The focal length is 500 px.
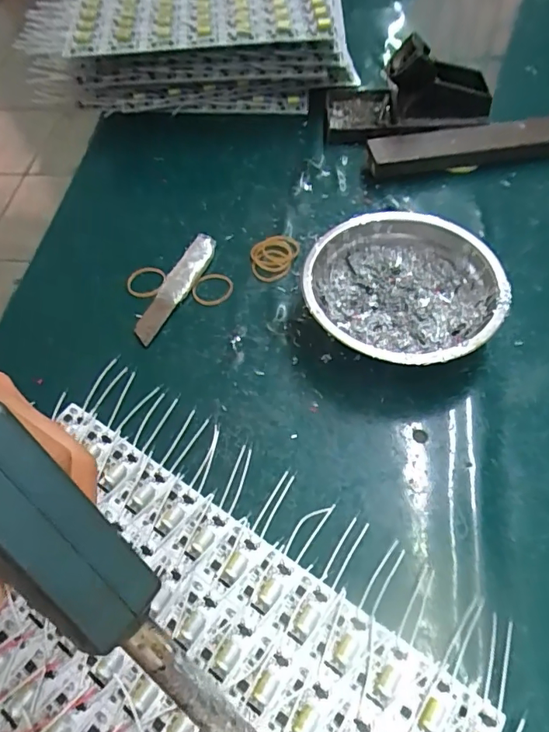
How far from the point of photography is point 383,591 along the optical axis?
253 millimetres

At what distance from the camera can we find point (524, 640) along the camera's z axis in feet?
0.782

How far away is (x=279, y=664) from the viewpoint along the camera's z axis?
238 millimetres

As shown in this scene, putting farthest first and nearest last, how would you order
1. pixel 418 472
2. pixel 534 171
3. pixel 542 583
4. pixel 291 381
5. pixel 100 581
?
1. pixel 534 171
2. pixel 291 381
3. pixel 418 472
4. pixel 542 583
5. pixel 100 581

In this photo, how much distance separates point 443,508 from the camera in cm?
27.6

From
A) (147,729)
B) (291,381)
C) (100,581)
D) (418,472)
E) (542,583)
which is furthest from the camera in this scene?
(291,381)

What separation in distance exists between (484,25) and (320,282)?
33.6cm

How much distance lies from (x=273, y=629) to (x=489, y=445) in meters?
0.161

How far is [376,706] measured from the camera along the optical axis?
0.226m

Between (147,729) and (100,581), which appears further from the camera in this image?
(147,729)

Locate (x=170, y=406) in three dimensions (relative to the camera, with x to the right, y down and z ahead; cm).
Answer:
(-6.6, 2.6, 31.6)

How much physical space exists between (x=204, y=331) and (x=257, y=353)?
43 millimetres

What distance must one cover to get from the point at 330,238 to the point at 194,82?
9.84 inches

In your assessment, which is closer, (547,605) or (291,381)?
(547,605)

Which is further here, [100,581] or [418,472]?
[418,472]

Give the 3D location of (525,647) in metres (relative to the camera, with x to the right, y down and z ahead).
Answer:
(0.121, 0.136, 0.237)

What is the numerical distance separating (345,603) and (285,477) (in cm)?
7.4

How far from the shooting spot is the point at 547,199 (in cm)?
40.5

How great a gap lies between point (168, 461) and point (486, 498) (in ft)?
0.607

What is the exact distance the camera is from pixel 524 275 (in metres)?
0.363

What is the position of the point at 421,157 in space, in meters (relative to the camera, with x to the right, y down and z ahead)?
(0.122, -0.173, 0.414)

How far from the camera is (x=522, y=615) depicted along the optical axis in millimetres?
244

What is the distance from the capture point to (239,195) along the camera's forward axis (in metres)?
0.436
